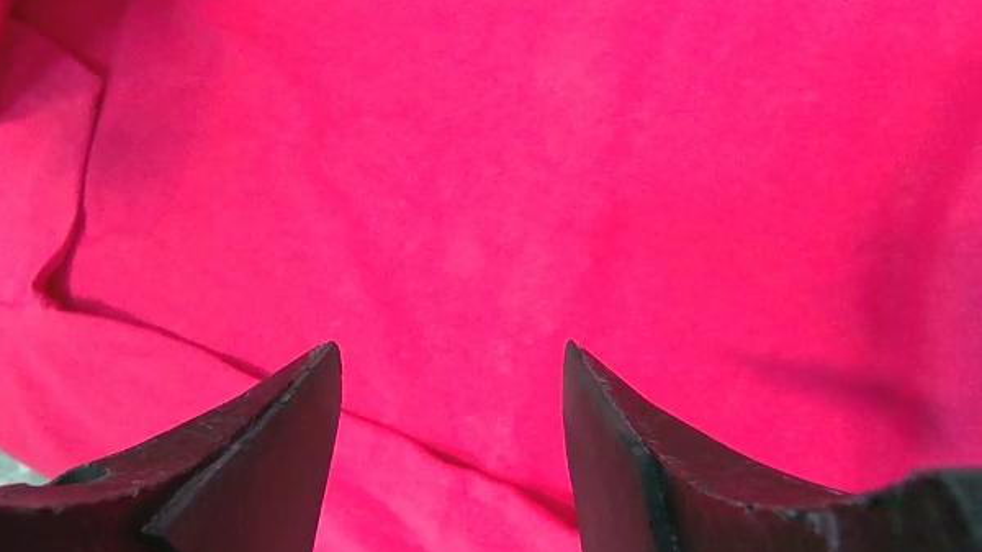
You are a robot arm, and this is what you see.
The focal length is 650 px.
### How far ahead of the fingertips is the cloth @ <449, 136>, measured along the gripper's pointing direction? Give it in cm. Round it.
about 11 centimeters

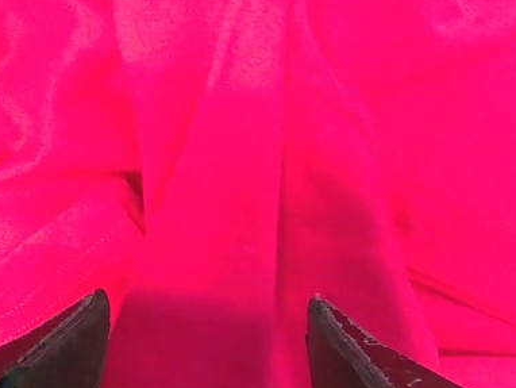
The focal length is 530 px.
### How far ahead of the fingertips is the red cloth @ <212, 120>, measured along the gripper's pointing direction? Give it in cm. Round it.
about 5 centimeters

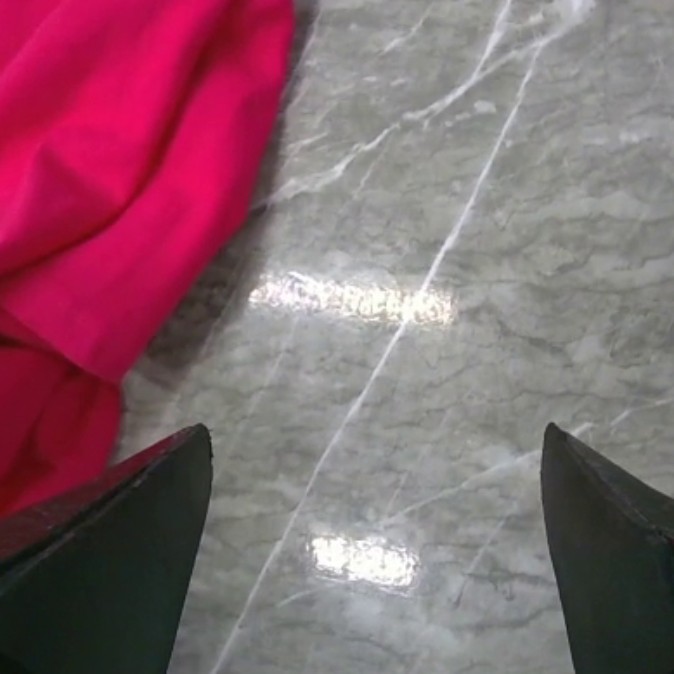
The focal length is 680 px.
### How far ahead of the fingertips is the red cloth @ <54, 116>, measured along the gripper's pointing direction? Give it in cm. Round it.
about 18 centimeters

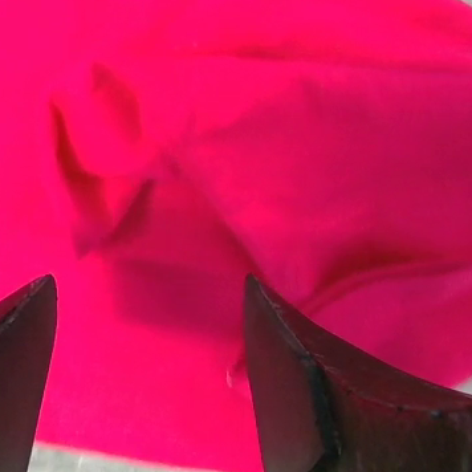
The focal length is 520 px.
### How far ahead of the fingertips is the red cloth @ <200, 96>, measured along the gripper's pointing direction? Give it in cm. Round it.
about 3 centimeters

